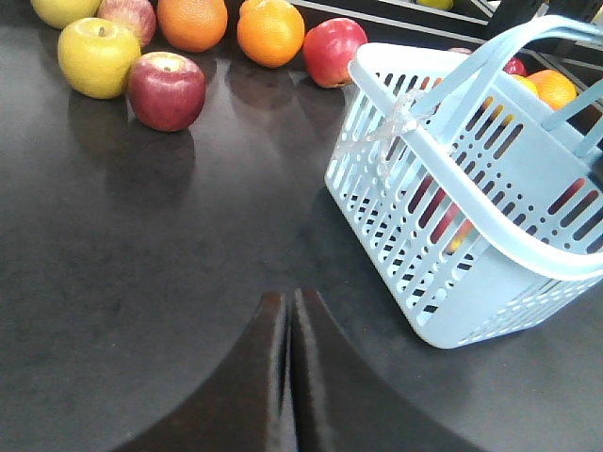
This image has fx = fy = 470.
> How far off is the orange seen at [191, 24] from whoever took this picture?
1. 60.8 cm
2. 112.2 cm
1
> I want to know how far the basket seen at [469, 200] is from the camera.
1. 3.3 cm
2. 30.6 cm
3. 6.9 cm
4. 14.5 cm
2
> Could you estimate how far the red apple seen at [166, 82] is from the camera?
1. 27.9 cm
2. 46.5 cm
2
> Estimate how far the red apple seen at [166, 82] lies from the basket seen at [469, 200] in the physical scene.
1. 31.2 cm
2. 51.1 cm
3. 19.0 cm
1
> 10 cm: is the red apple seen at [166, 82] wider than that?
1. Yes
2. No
2
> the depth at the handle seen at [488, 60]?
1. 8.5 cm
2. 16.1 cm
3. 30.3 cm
3
